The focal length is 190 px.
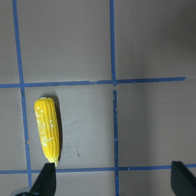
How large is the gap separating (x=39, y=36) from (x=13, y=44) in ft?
0.23

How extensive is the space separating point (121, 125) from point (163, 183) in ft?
0.68

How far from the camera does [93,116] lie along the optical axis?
0.50 meters

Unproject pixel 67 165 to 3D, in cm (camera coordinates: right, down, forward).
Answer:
(-8.2, 18.7, 51.9)

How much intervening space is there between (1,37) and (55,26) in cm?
13.9

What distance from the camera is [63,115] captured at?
501mm

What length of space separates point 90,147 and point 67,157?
68 mm

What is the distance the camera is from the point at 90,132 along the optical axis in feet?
1.66

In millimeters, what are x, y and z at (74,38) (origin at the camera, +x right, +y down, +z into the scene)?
(-59, -149, 473)

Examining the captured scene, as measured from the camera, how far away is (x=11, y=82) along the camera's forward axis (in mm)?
488

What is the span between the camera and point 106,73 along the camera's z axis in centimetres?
48.5

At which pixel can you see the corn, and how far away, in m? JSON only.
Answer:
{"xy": [46, 131], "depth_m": 0.460}

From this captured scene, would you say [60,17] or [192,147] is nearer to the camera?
[60,17]

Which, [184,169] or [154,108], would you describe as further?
[154,108]

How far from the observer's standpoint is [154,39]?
47.3 centimetres

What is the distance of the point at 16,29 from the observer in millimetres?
470

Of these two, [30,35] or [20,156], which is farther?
[20,156]

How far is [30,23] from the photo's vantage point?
18.42 inches
